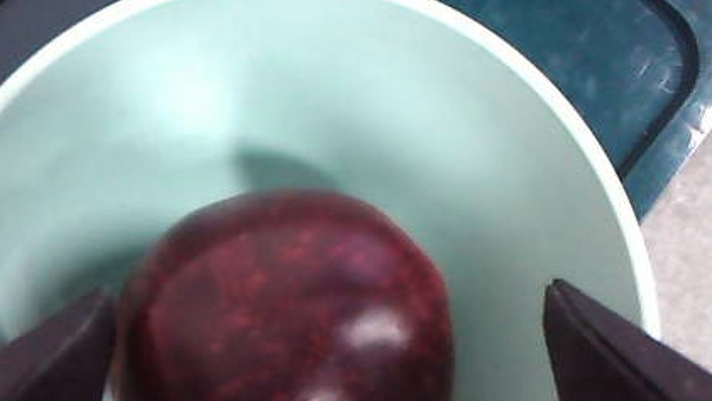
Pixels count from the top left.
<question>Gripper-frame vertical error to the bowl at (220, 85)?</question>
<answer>up by 0.8in</answer>
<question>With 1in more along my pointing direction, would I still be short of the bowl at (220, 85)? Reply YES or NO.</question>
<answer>YES</answer>
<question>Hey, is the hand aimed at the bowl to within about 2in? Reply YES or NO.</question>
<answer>YES</answer>
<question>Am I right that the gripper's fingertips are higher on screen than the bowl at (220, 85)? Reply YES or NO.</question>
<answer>NO</answer>
